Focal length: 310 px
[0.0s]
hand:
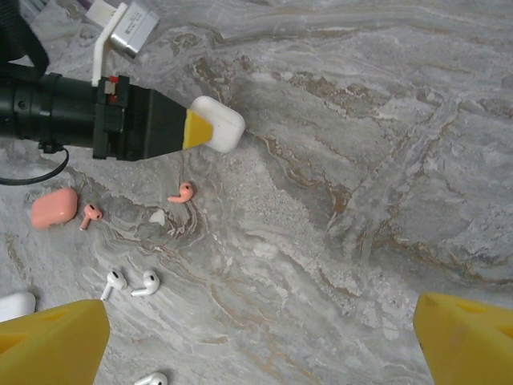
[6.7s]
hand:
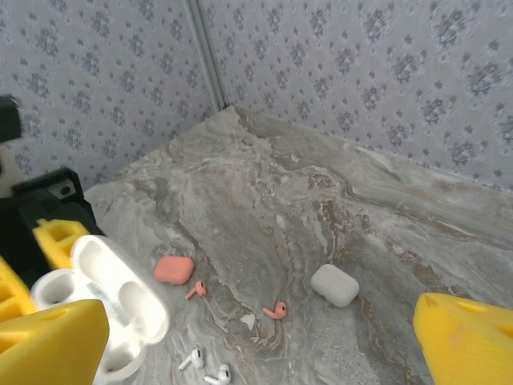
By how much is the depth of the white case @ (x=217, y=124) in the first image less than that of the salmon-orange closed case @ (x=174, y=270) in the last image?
18.8cm
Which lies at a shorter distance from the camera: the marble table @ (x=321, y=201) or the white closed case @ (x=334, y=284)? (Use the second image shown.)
The white closed case
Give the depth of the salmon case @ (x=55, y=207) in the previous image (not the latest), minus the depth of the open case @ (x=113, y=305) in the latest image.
24.4cm
